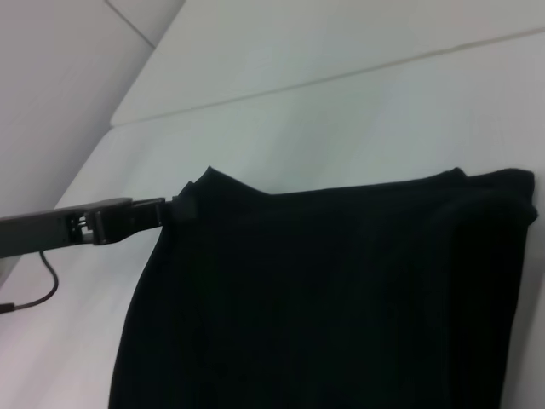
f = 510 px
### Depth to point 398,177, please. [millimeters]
346

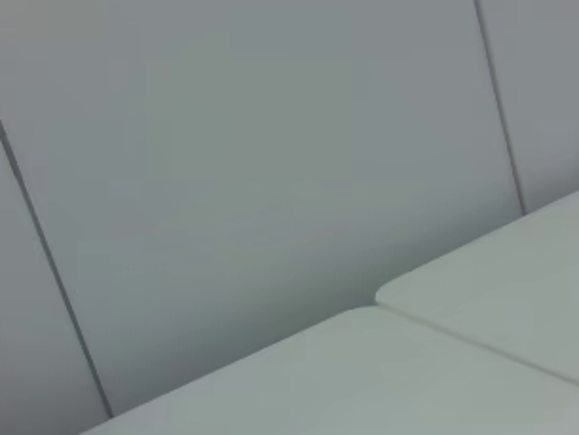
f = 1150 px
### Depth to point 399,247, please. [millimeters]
985

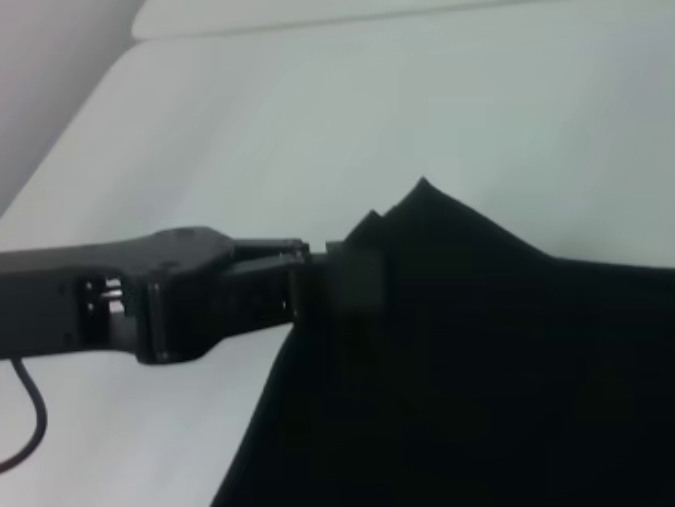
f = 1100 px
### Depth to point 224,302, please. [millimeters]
334

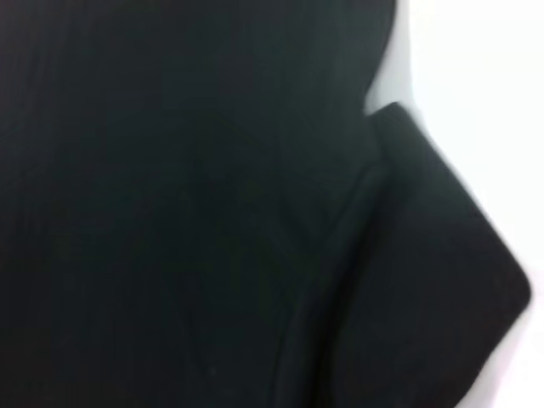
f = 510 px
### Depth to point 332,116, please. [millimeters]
271

